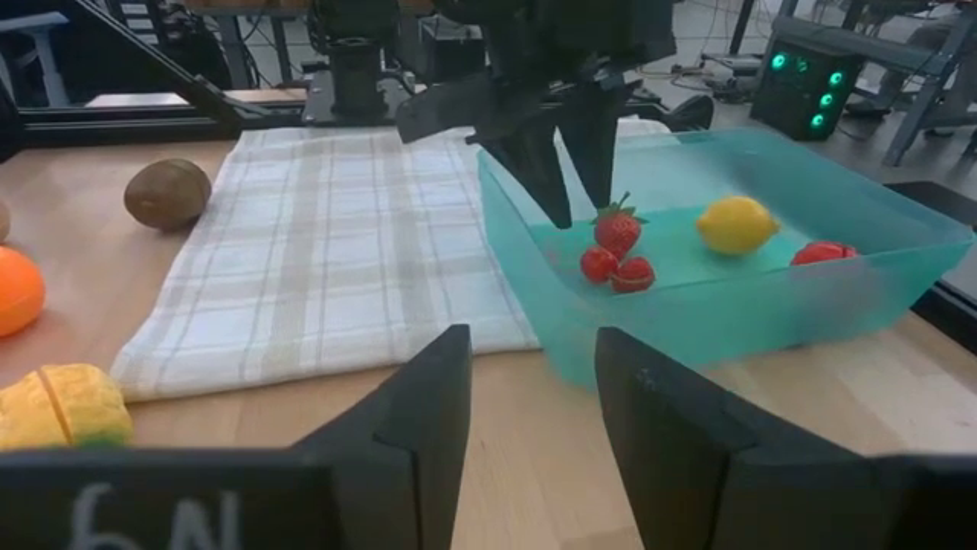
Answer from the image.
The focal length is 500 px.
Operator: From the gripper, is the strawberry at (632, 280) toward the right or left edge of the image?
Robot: right
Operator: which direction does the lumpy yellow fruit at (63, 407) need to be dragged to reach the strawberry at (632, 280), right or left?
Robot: right
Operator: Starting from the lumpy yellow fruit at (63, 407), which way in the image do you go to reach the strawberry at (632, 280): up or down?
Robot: up
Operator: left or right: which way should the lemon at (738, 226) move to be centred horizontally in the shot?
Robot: left
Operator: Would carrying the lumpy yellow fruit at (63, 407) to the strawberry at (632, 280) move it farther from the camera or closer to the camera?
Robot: farther
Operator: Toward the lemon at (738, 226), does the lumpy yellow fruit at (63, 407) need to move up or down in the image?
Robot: up
